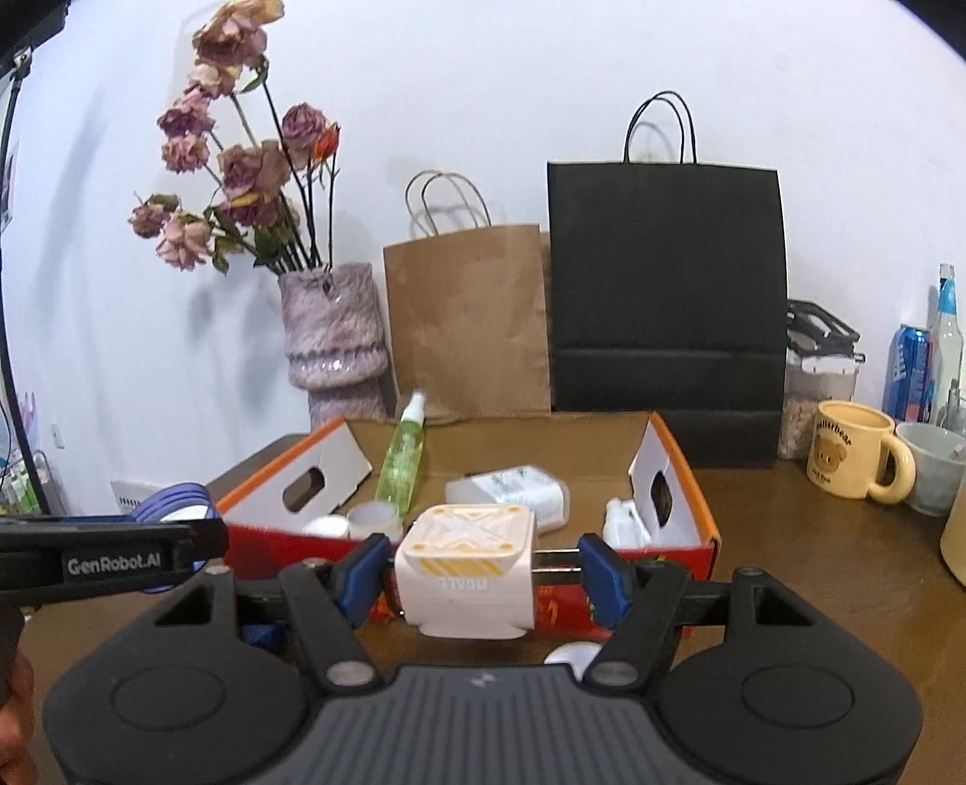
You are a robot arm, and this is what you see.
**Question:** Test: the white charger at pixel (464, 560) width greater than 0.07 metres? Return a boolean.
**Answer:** false

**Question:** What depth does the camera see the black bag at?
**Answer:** 0.398 metres

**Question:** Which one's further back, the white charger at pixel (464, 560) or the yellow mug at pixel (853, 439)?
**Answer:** the yellow mug

